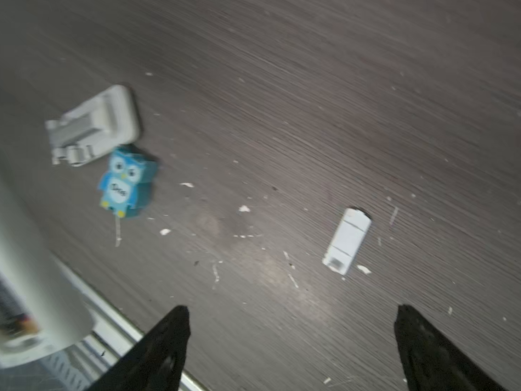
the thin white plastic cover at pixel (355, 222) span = 62 millimeters
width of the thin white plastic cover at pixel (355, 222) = 27 millimeters
